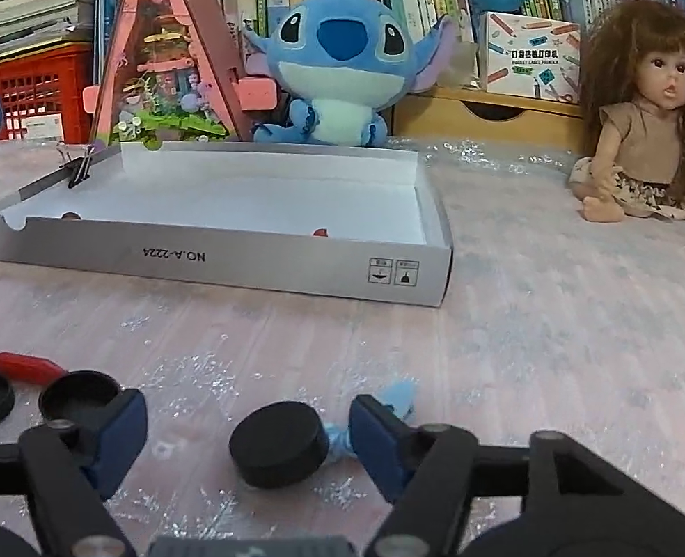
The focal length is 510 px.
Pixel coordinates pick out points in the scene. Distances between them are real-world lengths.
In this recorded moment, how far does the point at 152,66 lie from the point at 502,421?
48.0 centimetres

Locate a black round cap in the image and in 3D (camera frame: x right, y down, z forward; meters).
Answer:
(278, 443), at (-0.020, 0.055, 0.164)

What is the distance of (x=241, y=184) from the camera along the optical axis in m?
0.458

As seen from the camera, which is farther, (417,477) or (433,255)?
(433,255)

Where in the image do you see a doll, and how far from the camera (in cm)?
(656, 111), 44.9 cm

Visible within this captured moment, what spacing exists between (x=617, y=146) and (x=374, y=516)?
0.469m

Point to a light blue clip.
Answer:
[398,395]

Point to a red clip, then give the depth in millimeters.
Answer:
(24,367), 193 millimeters

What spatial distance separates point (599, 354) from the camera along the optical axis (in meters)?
0.252

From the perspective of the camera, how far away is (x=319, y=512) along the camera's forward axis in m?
0.160

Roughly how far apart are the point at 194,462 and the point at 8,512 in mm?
69

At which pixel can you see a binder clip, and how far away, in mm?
(78, 168), 401 mm

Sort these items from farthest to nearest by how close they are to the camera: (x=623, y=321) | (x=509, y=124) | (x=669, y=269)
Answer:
(x=509, y=124)
(x=669, y=269)
(x=623, y=321)

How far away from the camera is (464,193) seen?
476 millimetres

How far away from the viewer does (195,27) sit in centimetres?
44.9

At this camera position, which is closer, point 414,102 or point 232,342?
point 232,342

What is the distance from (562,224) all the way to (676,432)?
25.7 cm

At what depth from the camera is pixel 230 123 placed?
19.55 inches

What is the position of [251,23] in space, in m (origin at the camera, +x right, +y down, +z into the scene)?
(-0.102, -0.315, 0.579)

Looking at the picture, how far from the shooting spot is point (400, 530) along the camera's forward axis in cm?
6.3

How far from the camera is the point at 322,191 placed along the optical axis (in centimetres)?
45.1

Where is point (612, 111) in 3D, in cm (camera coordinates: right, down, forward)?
(29.0, -16.9, 47.3)
